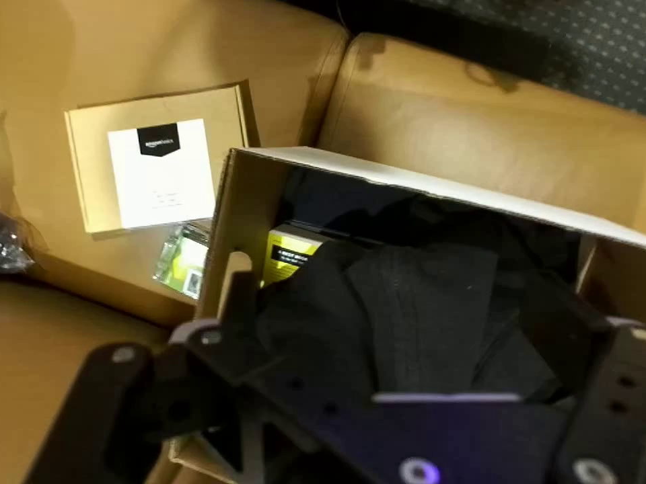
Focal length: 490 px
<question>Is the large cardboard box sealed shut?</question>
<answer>No, it is open.</answer>
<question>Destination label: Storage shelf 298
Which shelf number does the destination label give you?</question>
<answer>Shelf 298</answer>
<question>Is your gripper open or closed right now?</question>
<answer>My gripper looks open, with its dark jaws spread apart.</answer>
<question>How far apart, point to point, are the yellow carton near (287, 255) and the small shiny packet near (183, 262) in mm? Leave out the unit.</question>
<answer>153</answer>
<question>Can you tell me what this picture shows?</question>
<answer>An open cardboard box holding black fabric and a yellow-and-black carton sits on a tan couch, with a flat cardboard package and a small shiny green packet beside it and my dark gripper in front.</answer>
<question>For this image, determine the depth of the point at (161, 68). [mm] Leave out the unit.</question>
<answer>709</answer>
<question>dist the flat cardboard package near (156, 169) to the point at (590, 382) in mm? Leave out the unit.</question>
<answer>673</answer>
